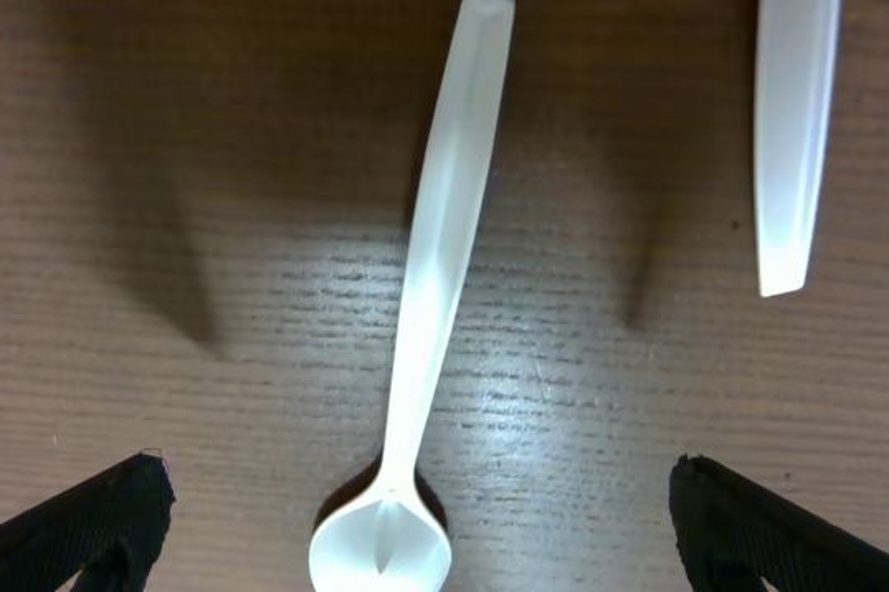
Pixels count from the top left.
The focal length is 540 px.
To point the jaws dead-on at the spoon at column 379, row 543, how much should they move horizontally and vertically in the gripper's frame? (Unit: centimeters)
left by 0.8 centimeters, then down by 4.5 centimeters
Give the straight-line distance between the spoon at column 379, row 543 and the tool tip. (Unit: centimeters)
5.2 centimeters
